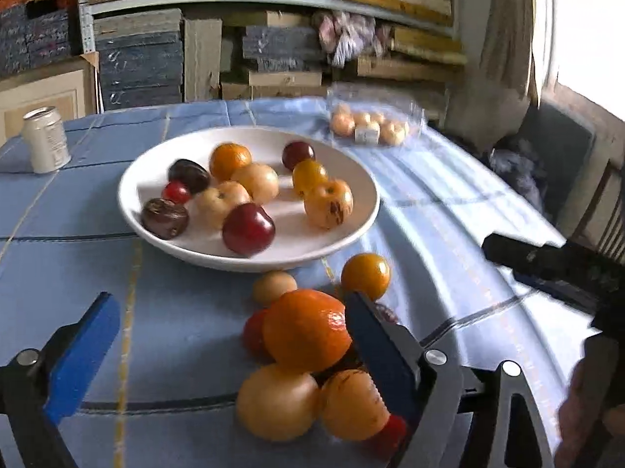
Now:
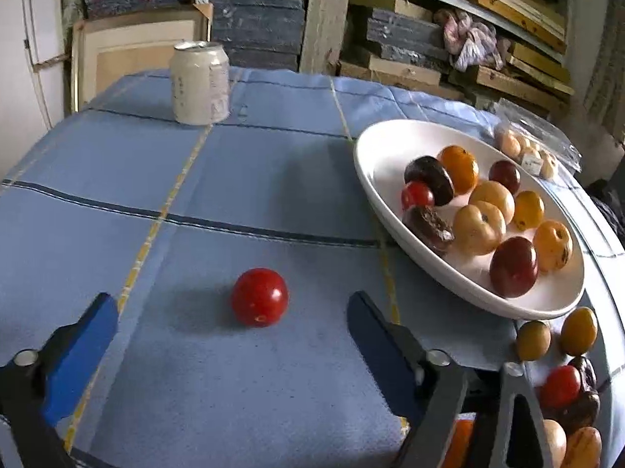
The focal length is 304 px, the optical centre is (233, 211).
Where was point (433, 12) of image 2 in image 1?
[309, 17]
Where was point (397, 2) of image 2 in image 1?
[270, 15]
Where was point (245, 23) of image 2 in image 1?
[129, 64]
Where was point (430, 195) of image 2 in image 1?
[182, 189]
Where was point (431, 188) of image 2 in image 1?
[185, 184]
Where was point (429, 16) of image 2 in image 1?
[306, 22]
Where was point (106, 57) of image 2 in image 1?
[11, 116]
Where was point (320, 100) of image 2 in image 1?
[154, 130]
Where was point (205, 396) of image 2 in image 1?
[14, 333]
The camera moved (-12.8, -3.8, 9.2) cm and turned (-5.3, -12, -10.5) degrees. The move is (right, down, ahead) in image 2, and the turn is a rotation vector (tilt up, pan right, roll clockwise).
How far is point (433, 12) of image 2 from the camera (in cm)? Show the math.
Match in image 1: (309, 17)
Lens distortion: too large to triangulate
Depth ≈ 92.2 cm
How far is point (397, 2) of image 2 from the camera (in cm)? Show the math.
Match in image 1: (270, 15)
Lens distortion: too large to triangulate
Depth ≈ 88.0 cm
